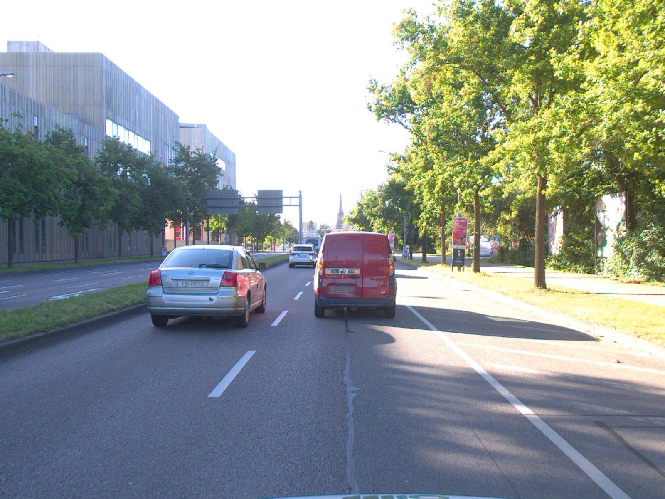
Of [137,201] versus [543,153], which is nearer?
[543,153]

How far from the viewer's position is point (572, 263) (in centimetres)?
3624

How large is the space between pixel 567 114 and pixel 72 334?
1020 cm

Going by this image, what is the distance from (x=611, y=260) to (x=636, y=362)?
20884 millimetres

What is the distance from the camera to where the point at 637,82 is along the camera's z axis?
12.1 meters

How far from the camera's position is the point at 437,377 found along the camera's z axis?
778cm

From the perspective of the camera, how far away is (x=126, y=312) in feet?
44.5

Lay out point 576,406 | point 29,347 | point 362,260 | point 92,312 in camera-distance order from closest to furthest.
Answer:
point 576,406 < point 29,347 < point 92,312 < point 362,260

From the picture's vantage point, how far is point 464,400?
667cm

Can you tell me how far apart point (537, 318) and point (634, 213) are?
755 inches

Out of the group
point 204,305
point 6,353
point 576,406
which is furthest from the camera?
point 204,305

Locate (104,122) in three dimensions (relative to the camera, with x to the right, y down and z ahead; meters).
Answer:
(-25.58, -13.58, 76.58)

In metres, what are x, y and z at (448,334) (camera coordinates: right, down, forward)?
(2.01, 1.42, 11.60)

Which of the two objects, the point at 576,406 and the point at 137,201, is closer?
the point at 576,406

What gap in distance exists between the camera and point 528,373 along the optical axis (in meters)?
8.06

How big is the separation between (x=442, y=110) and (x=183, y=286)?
59.2 ft

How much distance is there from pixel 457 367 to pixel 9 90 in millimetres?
55831

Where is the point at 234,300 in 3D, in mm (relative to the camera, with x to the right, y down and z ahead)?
(-1628, 815, 11222)

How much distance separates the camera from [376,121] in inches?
1255

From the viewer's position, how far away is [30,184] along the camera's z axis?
40279mm

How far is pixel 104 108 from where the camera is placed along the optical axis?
76.7 metres

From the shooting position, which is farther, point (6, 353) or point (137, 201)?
point (137, 201)

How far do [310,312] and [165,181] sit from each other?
5721cm
